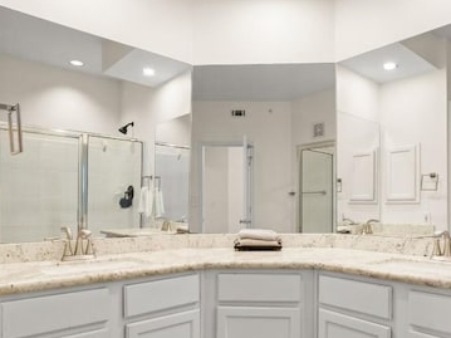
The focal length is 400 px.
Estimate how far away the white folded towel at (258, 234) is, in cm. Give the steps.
Endpoints: (237, 233), (279, 235)
Real span ≈ 26.1 cm
Apparent span = √((279 - 237)² + (235 - 233)²) = 42 px
Depth = focal length · real span / apparent span = 400 · 26.1 / 42 = 248.6 cm
